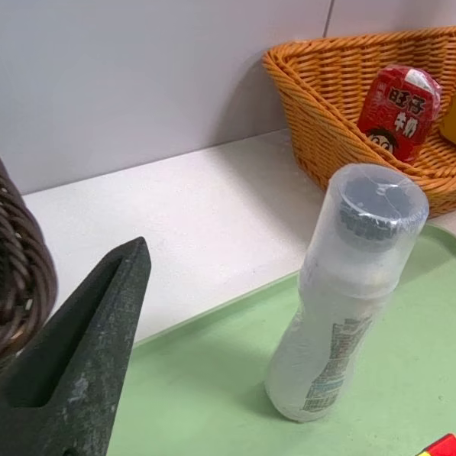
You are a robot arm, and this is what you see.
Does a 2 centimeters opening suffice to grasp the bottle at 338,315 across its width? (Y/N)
N

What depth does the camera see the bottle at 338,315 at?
It's about 20.4 centimeters away.

